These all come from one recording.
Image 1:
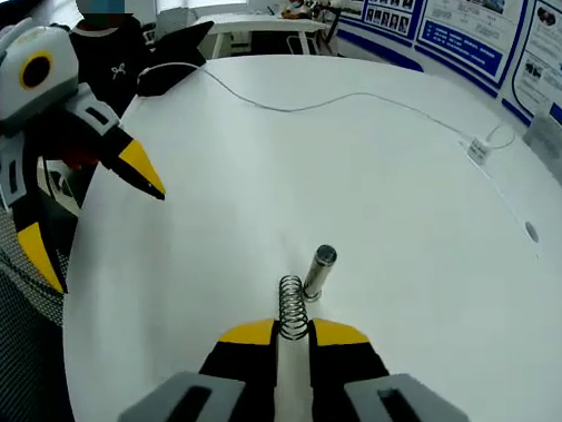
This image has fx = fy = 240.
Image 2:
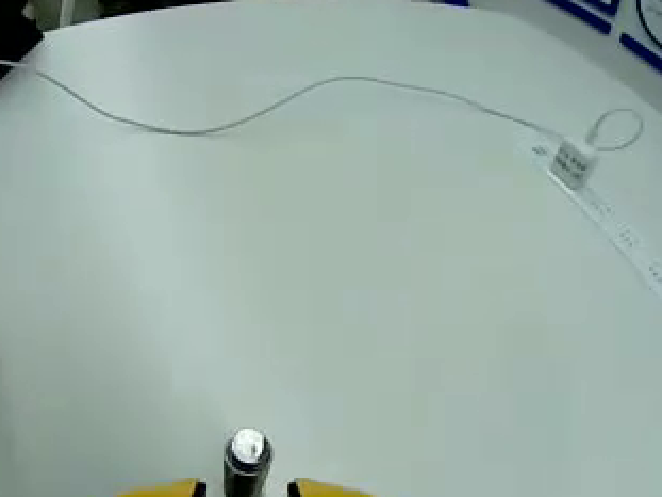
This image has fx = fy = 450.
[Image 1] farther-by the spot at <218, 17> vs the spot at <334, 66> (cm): 132.2
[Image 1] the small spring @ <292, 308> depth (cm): 15.0
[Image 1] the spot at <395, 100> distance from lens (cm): 41.0
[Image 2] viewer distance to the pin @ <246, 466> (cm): 12.1
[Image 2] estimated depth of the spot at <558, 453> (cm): 19.9
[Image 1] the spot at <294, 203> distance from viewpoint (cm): 21.5
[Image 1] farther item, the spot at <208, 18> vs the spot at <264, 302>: spot at <208, 18>
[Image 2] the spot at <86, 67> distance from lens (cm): 40.3
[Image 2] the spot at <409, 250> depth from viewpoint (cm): 28.1
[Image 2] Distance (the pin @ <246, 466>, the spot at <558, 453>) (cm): 17.3
